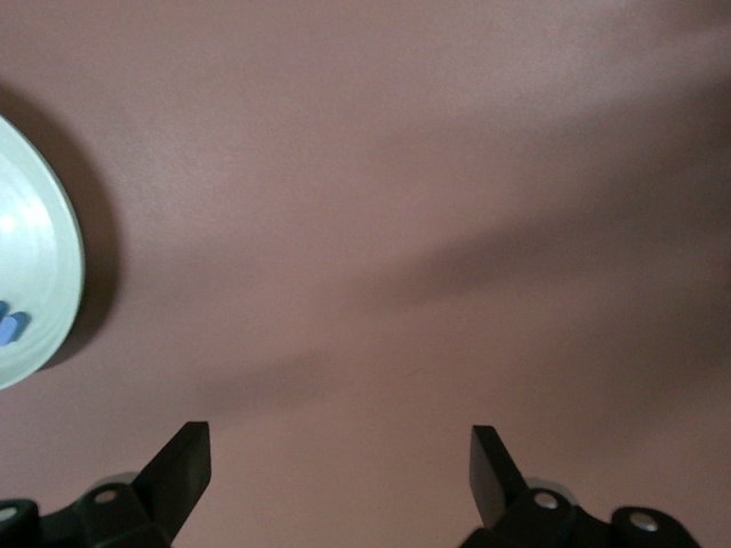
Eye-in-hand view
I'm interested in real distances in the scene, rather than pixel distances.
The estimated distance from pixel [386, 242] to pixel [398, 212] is 2.0 cm.
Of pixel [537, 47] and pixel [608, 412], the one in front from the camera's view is pixel [537, 47].
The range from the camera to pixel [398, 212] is 28.3 cm.
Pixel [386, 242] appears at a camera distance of 28.8 cm.
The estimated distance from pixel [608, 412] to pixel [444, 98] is 25.6 cm.
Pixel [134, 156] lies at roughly 26.8 cm from the camera.
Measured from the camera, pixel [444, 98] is 26.5 cm away.
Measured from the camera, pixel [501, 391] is 32.1 cm away.
